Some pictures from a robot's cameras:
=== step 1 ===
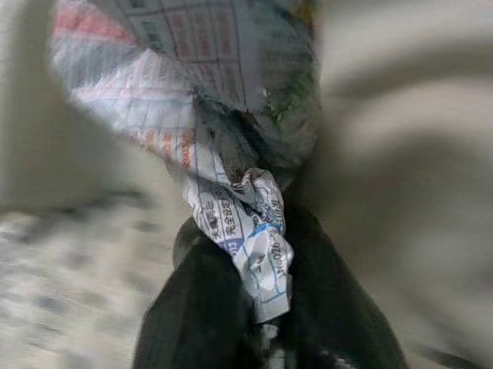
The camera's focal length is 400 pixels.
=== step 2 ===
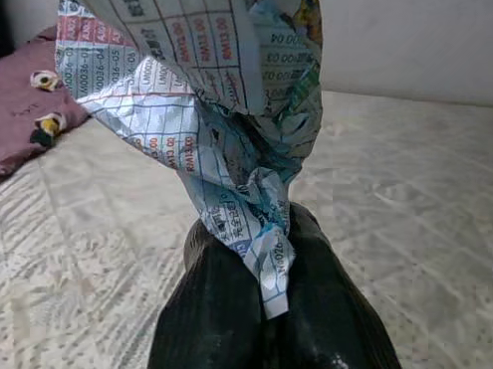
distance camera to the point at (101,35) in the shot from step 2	2.8 inches
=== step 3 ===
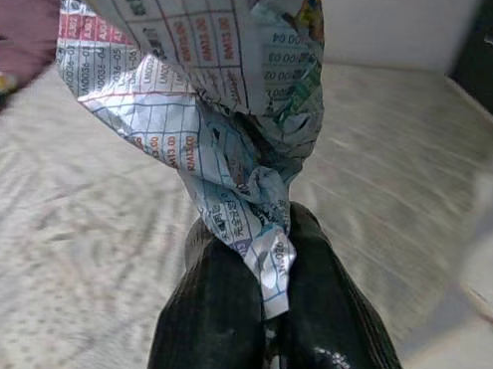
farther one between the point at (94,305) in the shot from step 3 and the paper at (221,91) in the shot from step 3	the point at (94,305) in the shot from step 3
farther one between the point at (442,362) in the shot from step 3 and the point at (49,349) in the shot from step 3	the point at (49,349) in the shot from step 3
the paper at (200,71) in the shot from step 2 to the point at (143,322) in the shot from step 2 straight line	20.4 inches
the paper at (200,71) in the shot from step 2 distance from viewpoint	2.5 inches
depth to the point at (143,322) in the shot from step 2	20.7 inches
